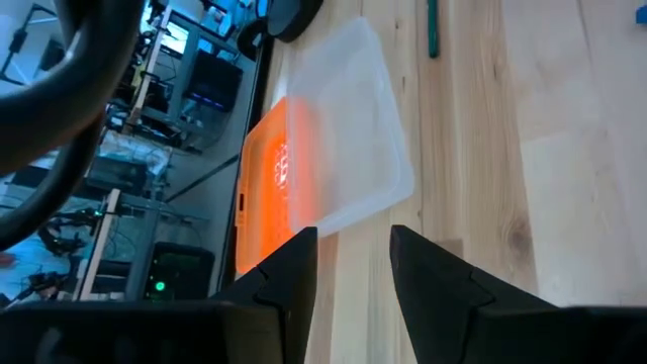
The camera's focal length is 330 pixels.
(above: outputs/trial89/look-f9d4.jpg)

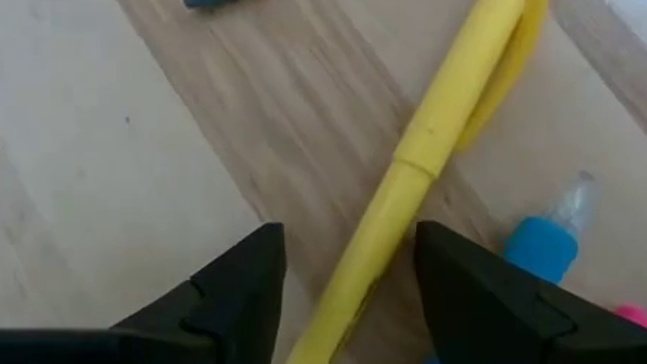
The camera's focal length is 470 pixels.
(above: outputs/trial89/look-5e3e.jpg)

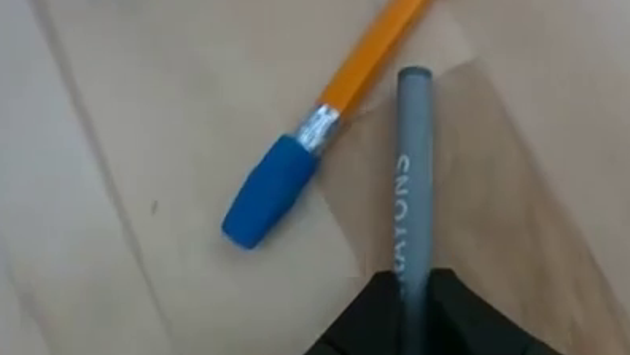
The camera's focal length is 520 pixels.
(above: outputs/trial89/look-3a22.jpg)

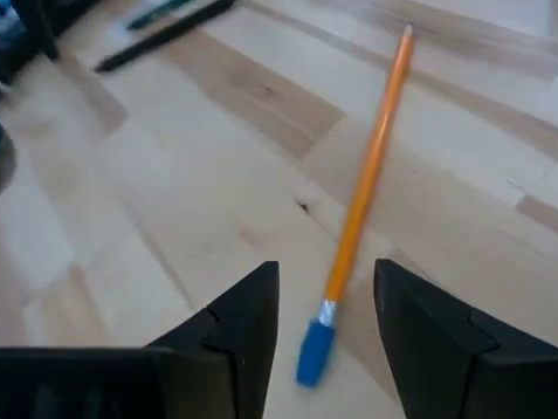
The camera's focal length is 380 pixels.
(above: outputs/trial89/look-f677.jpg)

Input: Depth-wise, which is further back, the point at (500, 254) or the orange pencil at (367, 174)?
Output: The orange pencil at (367, 174)
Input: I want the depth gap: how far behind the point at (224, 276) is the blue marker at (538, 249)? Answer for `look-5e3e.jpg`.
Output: 2.2 cm
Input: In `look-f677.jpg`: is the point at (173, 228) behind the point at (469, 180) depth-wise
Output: Yes
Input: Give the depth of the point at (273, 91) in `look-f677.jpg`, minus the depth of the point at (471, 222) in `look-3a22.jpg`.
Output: 16.8 cm
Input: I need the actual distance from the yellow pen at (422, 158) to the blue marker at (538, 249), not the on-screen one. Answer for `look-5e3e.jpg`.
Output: 3.0 cm
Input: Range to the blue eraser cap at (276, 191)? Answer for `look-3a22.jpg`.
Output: 8.4 cm
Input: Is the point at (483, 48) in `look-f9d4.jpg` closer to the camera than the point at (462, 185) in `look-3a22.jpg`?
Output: No
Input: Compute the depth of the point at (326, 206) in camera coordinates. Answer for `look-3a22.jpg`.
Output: 8.5 cm
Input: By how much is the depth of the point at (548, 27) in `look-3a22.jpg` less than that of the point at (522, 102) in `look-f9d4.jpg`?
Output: 13.5 cm
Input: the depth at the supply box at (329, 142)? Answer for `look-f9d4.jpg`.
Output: 38.1 cm
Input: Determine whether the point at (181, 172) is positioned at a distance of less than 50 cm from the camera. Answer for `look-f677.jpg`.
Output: Yes
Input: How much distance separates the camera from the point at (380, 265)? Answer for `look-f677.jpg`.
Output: 10.1 cm
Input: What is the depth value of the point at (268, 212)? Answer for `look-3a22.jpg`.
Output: 8.4 cm
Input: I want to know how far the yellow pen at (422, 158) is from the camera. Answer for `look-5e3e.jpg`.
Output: 10.2 cm
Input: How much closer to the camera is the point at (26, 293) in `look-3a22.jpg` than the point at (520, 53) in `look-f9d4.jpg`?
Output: 14.1 cm
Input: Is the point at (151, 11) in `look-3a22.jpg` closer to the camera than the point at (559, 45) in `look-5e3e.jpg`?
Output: Yes
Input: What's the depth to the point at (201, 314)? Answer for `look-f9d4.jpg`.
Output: 3.5 cm
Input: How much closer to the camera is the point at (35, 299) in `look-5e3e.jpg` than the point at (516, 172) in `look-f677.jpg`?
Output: 5.4 cm
